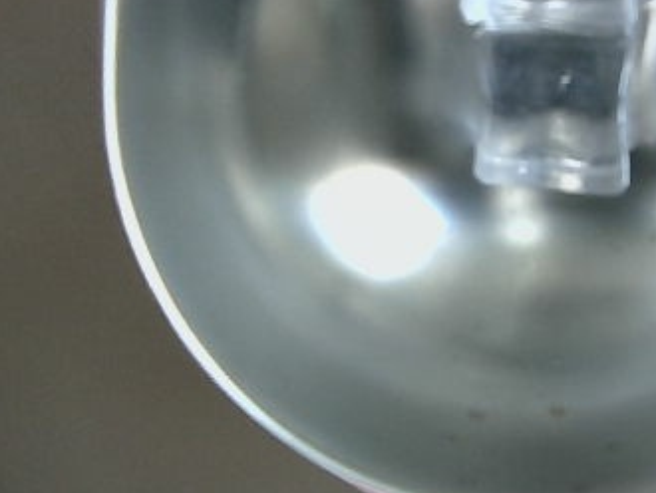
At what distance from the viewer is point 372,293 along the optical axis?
141mm

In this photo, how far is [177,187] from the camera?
0.469 feet

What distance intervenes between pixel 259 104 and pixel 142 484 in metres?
0.429

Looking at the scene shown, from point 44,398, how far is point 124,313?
0.318 feet

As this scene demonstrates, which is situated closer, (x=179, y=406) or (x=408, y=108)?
(x=408, y=108)

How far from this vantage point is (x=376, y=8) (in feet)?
0.485

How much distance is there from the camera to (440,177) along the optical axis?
146 mm

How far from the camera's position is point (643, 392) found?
126mm

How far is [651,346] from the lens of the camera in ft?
0.428

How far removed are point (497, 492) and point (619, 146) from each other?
0.192 feet

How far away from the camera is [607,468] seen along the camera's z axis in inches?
4.51

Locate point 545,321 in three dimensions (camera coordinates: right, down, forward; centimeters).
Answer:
(3.3, 1.1, 13.6)

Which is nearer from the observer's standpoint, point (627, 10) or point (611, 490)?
point (611, 490)

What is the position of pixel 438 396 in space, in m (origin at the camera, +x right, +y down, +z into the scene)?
(0.016, 0.021, 0.130)

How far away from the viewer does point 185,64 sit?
0.147 metres

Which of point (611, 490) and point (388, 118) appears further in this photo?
point (388, 118)

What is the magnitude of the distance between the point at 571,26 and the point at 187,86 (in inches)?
2.38

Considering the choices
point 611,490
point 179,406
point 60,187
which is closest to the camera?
point 611,490

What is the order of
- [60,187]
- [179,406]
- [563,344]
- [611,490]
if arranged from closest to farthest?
[611,490] → [563,344] → [60,187] → [179,406]

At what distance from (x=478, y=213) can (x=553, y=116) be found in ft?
0.063

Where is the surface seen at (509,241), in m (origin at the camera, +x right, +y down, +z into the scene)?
(0.028, -0.001, 0.142)

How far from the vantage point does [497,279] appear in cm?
14.0
